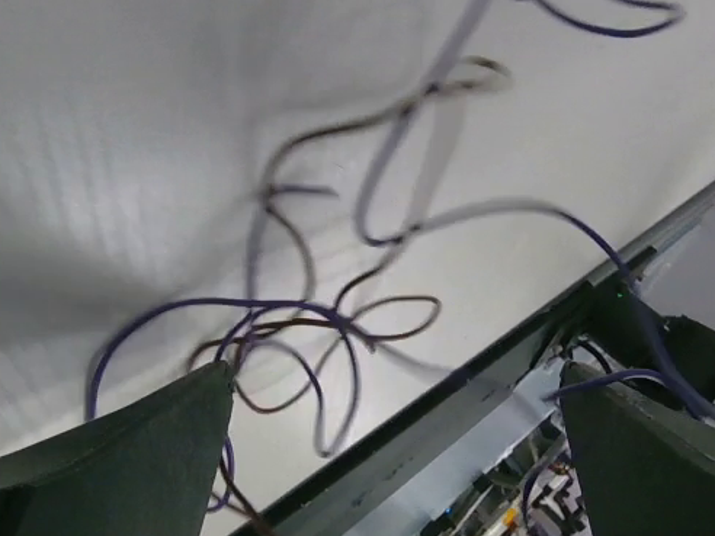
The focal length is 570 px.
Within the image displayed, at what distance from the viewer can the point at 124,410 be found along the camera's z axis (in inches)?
4.29

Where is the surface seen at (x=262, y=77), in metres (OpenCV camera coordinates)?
(-0.019, -0.038, 0.119)

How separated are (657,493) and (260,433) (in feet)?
0.56

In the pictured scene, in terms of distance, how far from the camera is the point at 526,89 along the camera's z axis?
0.639 ft

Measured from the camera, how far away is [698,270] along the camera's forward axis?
77.4 cm

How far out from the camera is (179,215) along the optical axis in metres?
0.13

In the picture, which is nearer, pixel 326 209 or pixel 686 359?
pixel 326 209

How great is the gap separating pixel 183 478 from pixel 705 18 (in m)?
0.30

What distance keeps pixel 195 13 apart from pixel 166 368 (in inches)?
3.69

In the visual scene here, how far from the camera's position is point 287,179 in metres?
0.14

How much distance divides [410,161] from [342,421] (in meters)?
0.16

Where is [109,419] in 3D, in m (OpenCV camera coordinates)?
(-0.045, 0.027, 0.104)

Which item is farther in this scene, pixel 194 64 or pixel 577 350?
pixel 577 350

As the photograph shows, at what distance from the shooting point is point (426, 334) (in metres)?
0.29

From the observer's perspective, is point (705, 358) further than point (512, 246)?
Yes

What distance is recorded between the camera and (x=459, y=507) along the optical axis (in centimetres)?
95.8

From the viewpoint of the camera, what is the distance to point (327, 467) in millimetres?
321
